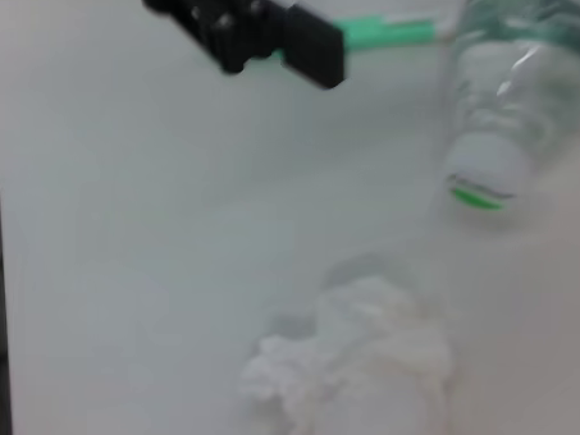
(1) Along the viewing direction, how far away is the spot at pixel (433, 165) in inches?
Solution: 13.7
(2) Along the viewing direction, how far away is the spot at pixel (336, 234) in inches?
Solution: 13.3
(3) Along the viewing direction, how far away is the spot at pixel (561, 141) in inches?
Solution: 13.4
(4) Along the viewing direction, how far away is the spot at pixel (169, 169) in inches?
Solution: 14.8
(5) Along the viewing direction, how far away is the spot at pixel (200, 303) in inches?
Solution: 13.1
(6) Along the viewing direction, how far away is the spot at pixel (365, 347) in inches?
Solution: 12.1
